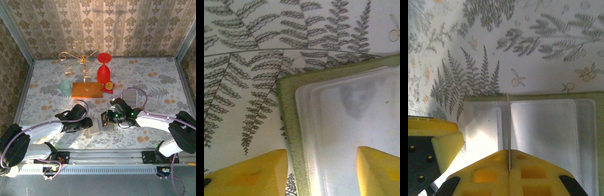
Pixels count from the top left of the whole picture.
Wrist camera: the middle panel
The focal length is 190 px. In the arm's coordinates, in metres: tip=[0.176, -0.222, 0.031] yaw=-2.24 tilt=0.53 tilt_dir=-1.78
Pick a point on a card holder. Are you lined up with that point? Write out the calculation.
Card holder: at (289, 127)
Where the gripper would land: (314, 148)
Gap right in the picture ≈ -0.011 m
Gap up in the picture ≈ 0.013 m
Picture right, in the arm's axes = (cos(yaw), sin(yaw)) = (cos(-2.24), sin(-2.24)) = (-0.620, -0.784)
Picture up, in the arm's axes = (-sin(yaw), cos(yaw)) = (0.784, -0.620)
Move = gap right × picture right + gap up × picture up = -0.011 × (-0.620, -0.784) + 0.013 × (0.784, -0.620) = (0.017, 0.001) m
Target = tip + move = (0.176, -0.222) + (0.017, 0.001) = (0.193, -0.221) m
Distance to move = √(0.017² + 0.001²) = 0.017 m
Lined up (within 0.02 m)? 0.017 < 0.02, so yes
